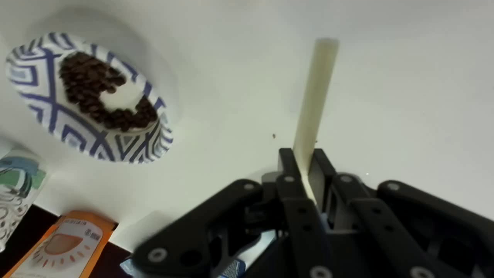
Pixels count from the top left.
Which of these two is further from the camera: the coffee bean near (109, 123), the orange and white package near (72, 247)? That's the orange and white package.
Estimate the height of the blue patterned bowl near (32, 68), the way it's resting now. I'd say 0.037 m.
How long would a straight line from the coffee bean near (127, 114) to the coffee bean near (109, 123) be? 0.028 m
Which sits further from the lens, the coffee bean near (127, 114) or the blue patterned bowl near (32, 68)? It would be the coffee bean.
